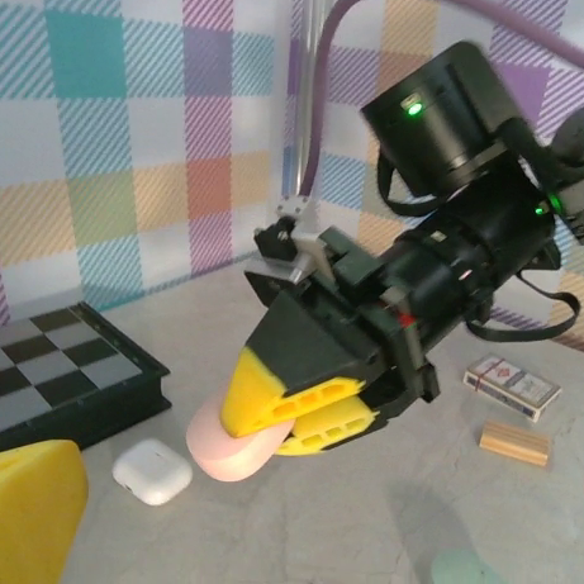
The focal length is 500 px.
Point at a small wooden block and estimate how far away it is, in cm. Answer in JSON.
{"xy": [509, 441], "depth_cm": 46.3}
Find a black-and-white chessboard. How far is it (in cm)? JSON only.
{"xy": [56, 374], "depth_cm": 44.5}
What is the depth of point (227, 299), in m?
0.694
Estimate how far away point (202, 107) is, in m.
0.707
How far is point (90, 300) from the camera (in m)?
0.648
